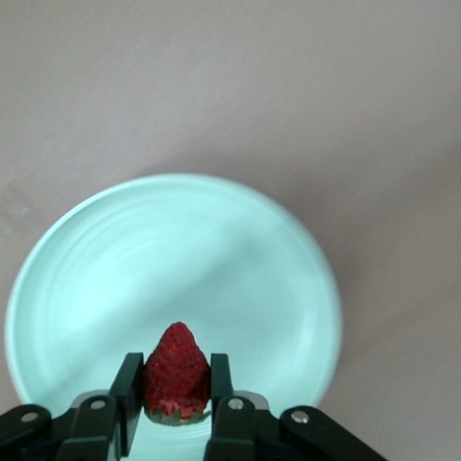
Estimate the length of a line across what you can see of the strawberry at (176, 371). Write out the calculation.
Real size ≈ 4.2 cm
Opposite edges: (176, 323), (176, 424)
Size in pixels = 424 - 323 = 101 px
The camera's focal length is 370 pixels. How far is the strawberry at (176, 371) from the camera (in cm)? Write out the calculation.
Distance from the camera = focal length · real size / size in pixels = 370 · 4.2 / 101 = 15.4 cm
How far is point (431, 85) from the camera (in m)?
0.235
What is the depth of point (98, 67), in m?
0.219
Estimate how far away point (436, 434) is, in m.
0.273
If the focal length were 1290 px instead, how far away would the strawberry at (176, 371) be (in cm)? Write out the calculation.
Distance from the camera = focal length · real size / size in pixels = 1290 · 4.2 / 101 = 53.6 cm
